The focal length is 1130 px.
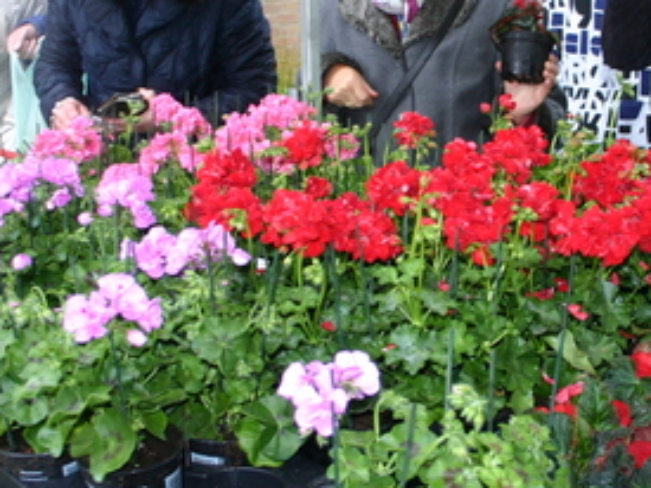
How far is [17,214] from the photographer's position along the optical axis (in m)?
2.13

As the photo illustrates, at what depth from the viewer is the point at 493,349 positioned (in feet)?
5.17

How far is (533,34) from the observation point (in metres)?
2.62

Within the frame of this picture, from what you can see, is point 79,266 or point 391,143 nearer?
point 79,266

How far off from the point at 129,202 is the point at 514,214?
2.30 ft

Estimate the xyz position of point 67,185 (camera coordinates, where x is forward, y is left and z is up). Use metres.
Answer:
(2.14, 0.47, 0.11)

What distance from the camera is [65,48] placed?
3.09 metres

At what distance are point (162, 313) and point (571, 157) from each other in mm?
778

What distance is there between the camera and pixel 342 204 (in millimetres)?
1482

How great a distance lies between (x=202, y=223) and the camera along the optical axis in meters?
1.76

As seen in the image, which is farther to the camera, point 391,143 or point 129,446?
point 391,143

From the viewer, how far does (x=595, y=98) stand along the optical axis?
2877mm

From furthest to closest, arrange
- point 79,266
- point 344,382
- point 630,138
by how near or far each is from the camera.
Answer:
1. point 630,138
2. point 79,266
3. point 344,382

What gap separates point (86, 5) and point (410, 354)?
1759mm

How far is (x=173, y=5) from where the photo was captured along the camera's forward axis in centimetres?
293

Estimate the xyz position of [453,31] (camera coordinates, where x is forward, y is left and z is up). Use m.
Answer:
(2.86, -0.33, 0.54)

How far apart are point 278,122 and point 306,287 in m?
0.56

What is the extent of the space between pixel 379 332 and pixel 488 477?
0.60 meters

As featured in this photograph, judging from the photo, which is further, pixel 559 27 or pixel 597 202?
pixel 559 27

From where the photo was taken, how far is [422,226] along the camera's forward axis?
166cm

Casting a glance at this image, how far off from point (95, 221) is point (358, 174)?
532 mm

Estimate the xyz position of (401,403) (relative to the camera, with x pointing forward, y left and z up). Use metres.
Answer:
(1.26, -0.08, -0.18)

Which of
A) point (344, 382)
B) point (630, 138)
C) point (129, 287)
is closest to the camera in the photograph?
point (344, 382)
